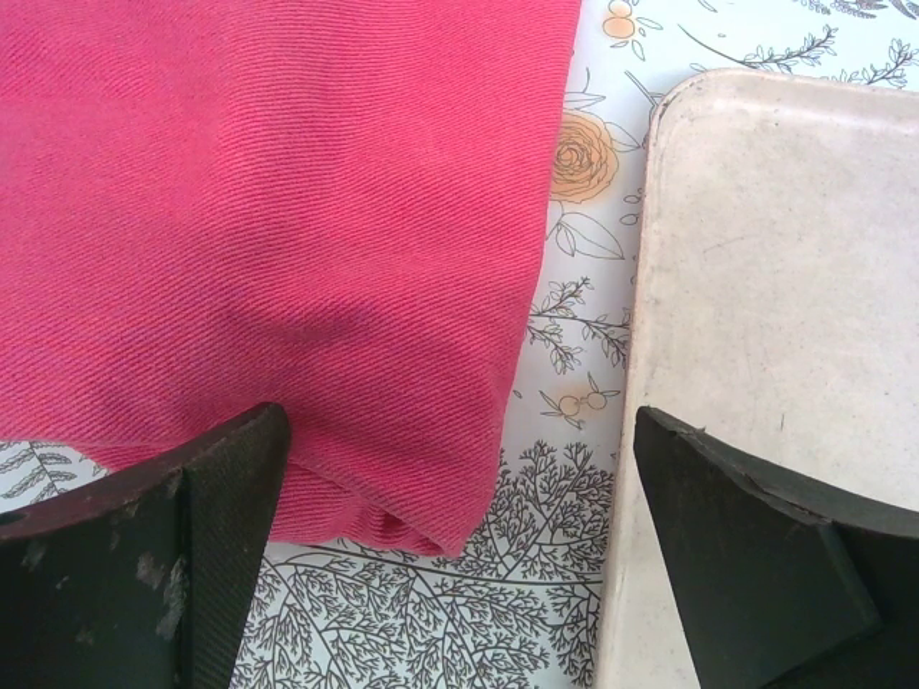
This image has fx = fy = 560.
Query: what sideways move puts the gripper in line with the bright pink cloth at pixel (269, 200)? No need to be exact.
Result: 2 in left.
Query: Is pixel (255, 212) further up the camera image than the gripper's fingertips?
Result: Yes.
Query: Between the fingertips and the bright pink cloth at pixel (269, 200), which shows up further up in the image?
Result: The bright pink cloth at pixel (269, 200).
